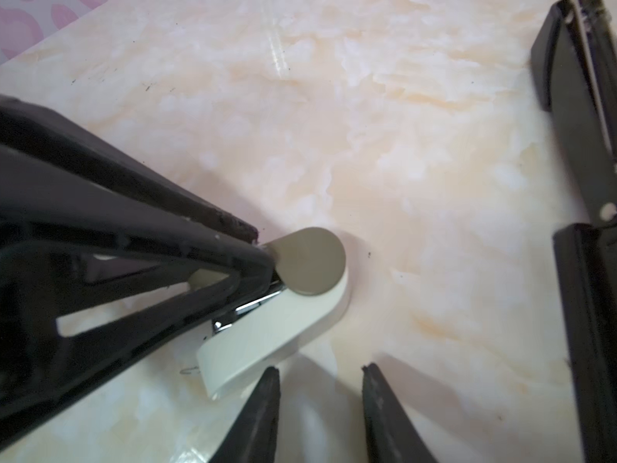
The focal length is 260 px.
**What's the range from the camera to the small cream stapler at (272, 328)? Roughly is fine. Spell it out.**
nine centimetres

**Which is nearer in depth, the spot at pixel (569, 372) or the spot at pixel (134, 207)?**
the spot at pixel (134, 207)

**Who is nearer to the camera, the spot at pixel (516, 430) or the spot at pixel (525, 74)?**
the spot at pixel (516, 430)

